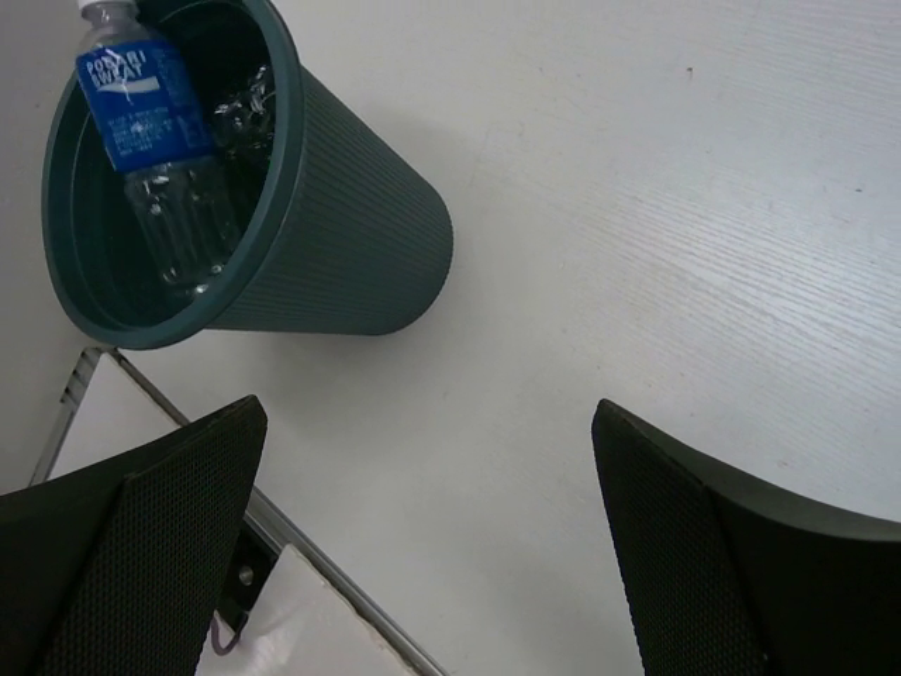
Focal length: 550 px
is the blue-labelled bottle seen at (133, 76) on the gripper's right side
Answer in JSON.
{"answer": false}
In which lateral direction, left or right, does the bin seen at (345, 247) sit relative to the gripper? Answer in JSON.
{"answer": "left"}
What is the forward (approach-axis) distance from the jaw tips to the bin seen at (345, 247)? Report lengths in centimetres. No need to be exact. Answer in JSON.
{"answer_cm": 19}
